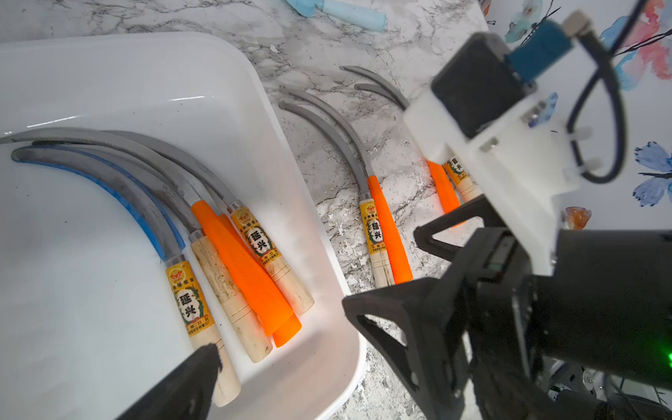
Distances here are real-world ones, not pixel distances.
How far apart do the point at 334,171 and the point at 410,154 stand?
0.140 meters

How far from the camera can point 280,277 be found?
0.272 meters

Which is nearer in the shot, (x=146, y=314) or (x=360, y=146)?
(x=146, y=314)

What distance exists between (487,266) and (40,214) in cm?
35.1

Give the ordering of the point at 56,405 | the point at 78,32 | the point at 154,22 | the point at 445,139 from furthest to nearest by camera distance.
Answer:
the point at 154,22
the point at 78,32
the point at 56,405
the point at 445,139

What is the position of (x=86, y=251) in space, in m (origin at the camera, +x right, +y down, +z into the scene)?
(-0.229, 0.035, 0.238)

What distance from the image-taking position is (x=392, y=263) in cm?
34.1

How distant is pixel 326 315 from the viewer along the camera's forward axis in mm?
300

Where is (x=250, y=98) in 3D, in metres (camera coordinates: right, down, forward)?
(-0.092, -0.113, 0.278)

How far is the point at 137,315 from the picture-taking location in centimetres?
24.1

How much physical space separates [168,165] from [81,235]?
0.307 ft

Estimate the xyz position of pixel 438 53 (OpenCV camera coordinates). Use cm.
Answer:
(20.0, -28.5, 49.8)

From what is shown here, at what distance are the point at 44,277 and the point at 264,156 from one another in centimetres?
22.3

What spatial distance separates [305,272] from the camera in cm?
31.0

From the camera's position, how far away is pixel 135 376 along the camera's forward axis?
232 mm

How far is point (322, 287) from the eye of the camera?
0.284m

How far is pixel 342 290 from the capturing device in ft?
0.808

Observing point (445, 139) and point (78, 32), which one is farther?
point (78, 32)

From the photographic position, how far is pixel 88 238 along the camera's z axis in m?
0.241

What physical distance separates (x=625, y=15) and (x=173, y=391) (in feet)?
2.587

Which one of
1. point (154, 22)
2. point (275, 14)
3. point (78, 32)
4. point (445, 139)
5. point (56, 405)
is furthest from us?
point (275, 14)

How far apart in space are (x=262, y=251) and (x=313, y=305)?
0.088 metres

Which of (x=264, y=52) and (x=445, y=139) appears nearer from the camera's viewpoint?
(x=445, y=139)
